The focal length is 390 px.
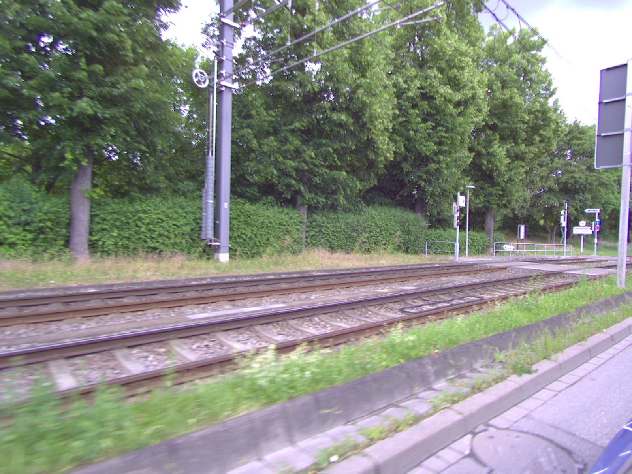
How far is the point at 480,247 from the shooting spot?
84.2ft

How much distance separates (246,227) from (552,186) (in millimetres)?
40969

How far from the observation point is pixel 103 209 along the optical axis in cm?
1182

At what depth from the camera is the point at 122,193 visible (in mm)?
12879

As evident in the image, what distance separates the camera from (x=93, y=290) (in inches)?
338

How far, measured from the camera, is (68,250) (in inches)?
446

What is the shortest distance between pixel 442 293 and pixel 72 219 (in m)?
10.4

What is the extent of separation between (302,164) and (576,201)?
3946cm

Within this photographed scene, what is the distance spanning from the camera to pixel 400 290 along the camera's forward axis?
1004 centimetres

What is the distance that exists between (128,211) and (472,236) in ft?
67.0

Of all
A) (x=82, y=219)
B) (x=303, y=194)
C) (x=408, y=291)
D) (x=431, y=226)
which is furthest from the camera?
(x=431, y=226)

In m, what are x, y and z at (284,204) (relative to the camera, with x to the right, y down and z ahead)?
(-1.32, -1.30, 16.38)

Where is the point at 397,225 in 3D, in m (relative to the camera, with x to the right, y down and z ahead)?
(4.03, -0.55, 19.19)

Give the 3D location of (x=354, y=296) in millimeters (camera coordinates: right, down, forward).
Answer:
(884, 1305, 8908)

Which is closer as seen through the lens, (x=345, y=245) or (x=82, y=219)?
(x=82, y=219)

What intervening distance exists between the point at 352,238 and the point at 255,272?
23.6 feet

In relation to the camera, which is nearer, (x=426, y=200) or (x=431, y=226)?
(x=426, y=200)

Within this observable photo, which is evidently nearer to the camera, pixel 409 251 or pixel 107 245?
pixel 107 245

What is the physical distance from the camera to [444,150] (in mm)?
19633

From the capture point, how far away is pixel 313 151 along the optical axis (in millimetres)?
14444

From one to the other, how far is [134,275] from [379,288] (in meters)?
6.14

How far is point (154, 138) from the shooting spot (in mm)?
11663

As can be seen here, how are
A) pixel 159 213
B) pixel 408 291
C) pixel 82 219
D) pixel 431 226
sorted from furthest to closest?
pixel 431 226, pixel 159 213, pixel 82 219, pixel 408 291
